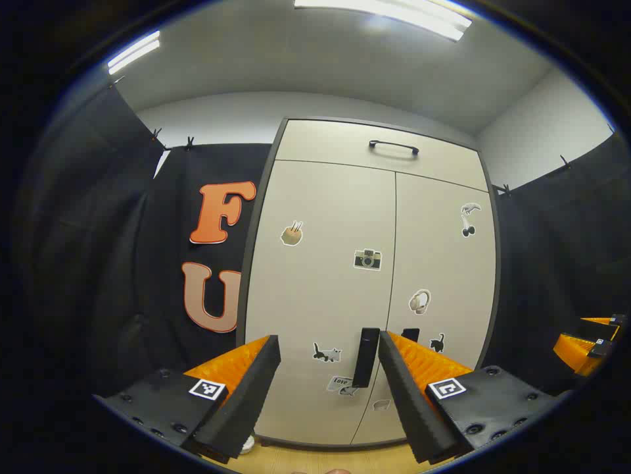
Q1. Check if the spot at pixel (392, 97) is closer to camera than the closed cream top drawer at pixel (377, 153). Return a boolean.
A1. False

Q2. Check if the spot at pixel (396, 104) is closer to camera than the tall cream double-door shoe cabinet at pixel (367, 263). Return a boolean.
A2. False

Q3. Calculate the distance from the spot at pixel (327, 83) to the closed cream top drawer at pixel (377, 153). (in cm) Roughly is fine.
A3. 193 cm

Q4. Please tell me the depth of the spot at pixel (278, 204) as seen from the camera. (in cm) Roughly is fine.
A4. 39 cm

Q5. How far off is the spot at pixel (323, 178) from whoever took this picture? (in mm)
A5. 403 mm

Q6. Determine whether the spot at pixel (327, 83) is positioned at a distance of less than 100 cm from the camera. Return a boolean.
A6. False

